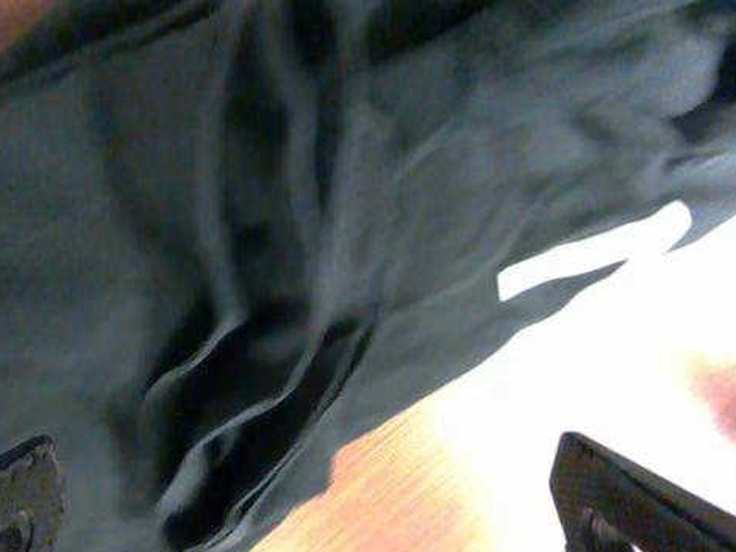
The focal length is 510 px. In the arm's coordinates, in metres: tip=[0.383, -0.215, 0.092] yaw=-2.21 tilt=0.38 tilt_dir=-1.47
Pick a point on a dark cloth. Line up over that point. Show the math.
Dark cloth: pixel (158, 266)
Going straight down, the gripper lands at: (241, 335)
Offset right in the image ≈ -0.026 m
Offset up in the image ≈ 0.025 m
Image right, in the arm's axes = (cos(yaw), sin(yaw)) = (cos(-2.21), sin(-2.21)) = (-0.597, -0.803)
Image up, in the arm's axes = (-sin(yaw), cos(yaw)) = (0.803, -0.597)
Move = offset right · image right + offset up · image up = -0.026 · (-0.597, -0.803) + 0.025 · (0.803, -0.597) = (0.036, 0.006) m
Goal = tip + move = (0.383, -0.215) + (0.036, 0.006) = (0.419, -0.209) m
Distance to move = √(0.036² + 0.006²) = 0.036 m
Already lined up (within 0.02 m)? 0.036 ≥ 0.02, so no
